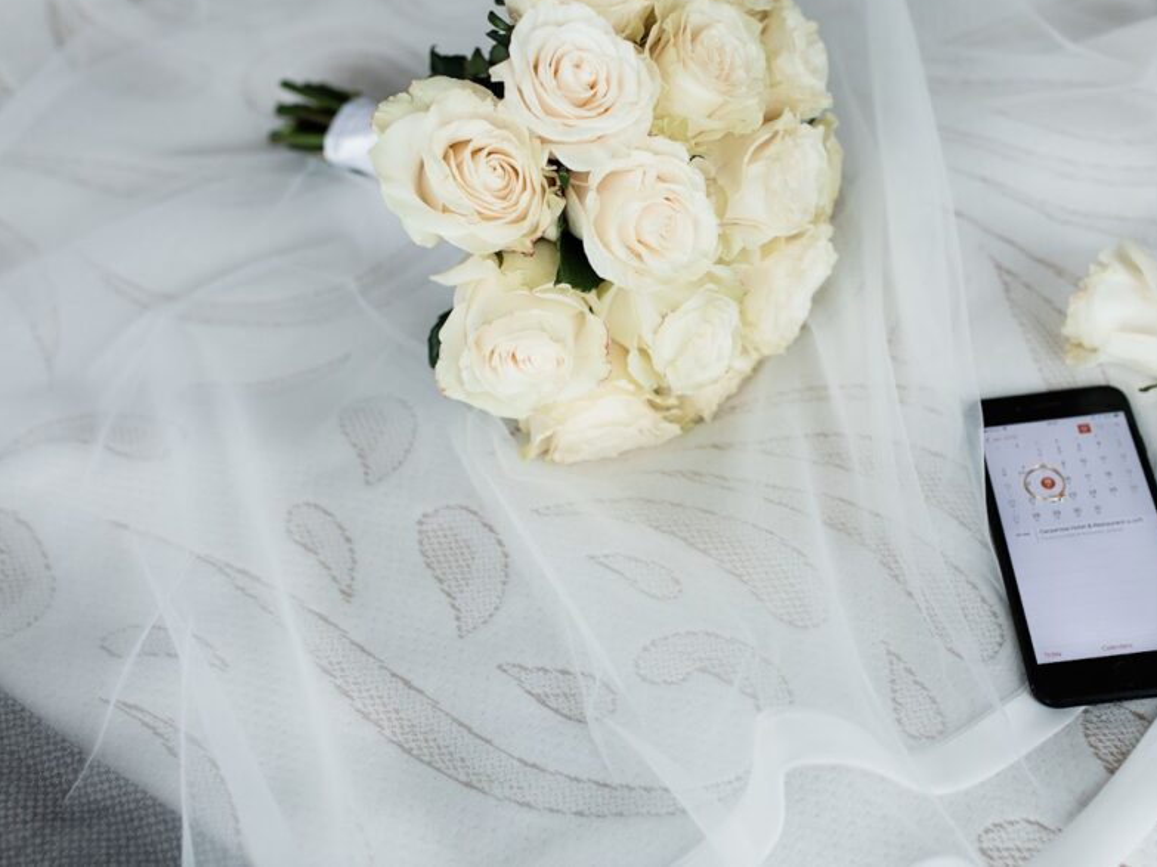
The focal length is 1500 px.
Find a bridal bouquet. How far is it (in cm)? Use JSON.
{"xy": [613, 177], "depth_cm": 50.5}
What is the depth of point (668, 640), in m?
0.547
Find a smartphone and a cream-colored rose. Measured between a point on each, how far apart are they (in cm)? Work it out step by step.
Smartphone: pixel (1088, 551), depth ≈ 56.1 cm
Cream-colored rose: pixel (463, 169), depth ≈ 49.1 cm
Gap in the image plane ≈ 25.9 cm
Depth gap = 56.1 - 49.1 = 7.0 cm
Distance = √(gap in the image plane² + depth gap²) = √(25.9² + 7.0²) = 26.8 cm
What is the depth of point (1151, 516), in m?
0.568
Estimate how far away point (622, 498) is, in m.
0.591
